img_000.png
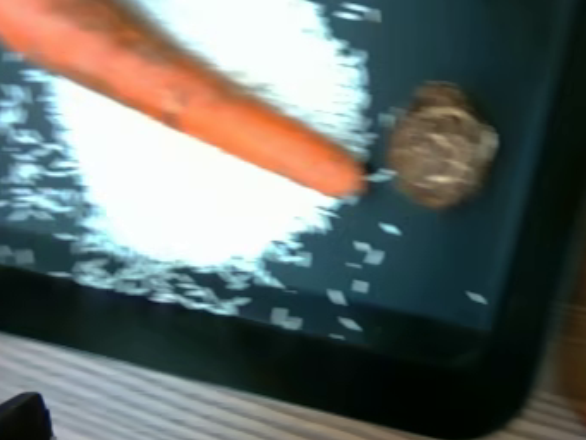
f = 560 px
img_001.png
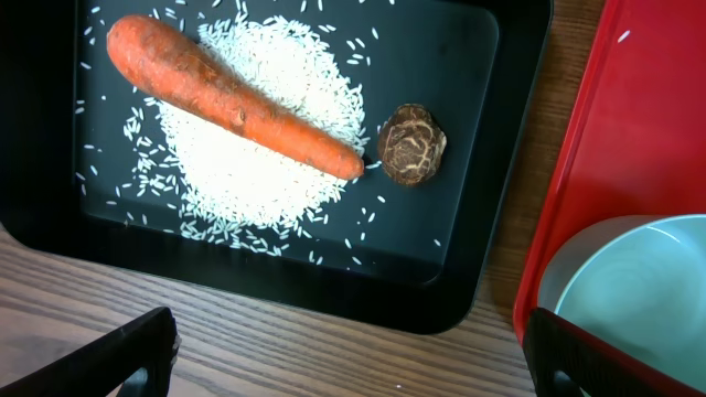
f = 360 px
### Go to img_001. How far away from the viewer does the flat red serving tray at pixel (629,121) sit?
~19.5 centimetres.

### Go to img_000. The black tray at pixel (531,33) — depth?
~19.4 centimetres.

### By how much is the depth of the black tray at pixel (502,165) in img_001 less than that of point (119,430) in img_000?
8.0 centimetres.

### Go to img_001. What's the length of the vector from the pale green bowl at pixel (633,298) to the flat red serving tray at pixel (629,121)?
~10.5 centimetres.

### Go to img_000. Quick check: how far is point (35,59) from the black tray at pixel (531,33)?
~17.4 centimetres.

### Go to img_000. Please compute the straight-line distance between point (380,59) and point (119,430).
~19.6 centimetres.

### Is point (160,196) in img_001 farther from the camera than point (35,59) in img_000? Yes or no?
Yes.

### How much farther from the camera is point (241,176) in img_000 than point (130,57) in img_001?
4.6 centimetres.

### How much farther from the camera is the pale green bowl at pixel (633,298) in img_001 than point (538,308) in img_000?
3.0 centimetres.

